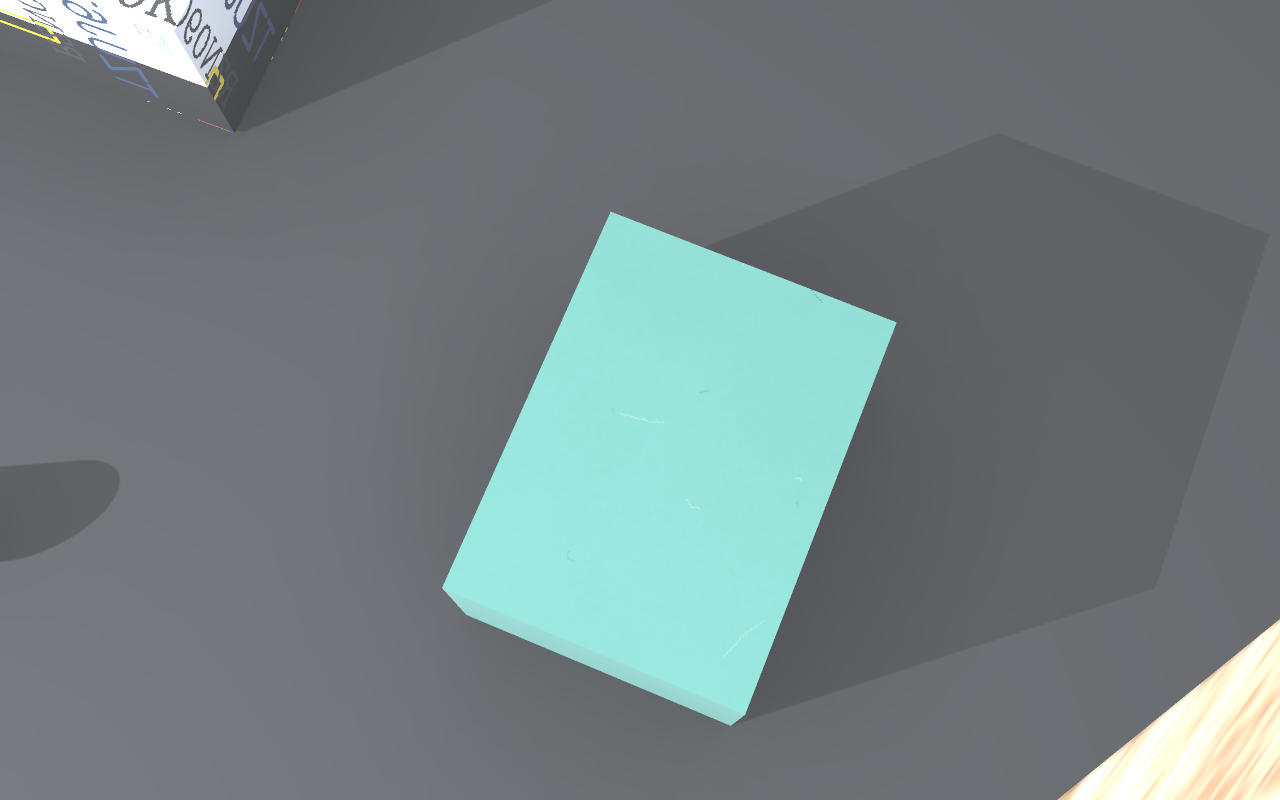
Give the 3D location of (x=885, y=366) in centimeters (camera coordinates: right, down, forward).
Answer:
(4.4, -0.6, 26.5)

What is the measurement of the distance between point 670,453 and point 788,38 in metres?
0.097

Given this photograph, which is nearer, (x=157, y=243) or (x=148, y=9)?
(x=148, y=9)

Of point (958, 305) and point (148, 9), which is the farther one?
point (958, 305)

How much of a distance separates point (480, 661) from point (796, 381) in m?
0.073

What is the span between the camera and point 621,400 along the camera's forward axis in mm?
229

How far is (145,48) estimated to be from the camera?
0.251m

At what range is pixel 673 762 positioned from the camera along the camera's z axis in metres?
0.247

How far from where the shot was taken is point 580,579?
0.222 metres

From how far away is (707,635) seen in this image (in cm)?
22.0

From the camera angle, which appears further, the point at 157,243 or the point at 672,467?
the point at 157,243

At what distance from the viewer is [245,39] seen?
265 mm

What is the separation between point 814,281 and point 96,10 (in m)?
0.130

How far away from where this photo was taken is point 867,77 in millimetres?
280

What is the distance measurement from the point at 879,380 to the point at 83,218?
147 millimetres

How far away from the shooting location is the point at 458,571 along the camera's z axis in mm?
222

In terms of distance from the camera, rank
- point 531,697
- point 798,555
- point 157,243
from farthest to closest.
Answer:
point 157,243 → point 531,697 → point 798,555

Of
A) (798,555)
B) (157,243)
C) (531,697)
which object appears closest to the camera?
(798,555)

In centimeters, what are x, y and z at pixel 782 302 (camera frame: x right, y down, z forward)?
(2.2, -1.5, 23.3)

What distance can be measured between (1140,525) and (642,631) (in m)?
0.095

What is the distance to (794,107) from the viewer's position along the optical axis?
10.94 inches

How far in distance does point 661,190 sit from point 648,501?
0.238 feet

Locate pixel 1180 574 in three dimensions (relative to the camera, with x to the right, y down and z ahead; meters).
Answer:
(0.093, 0.030, 0.255)
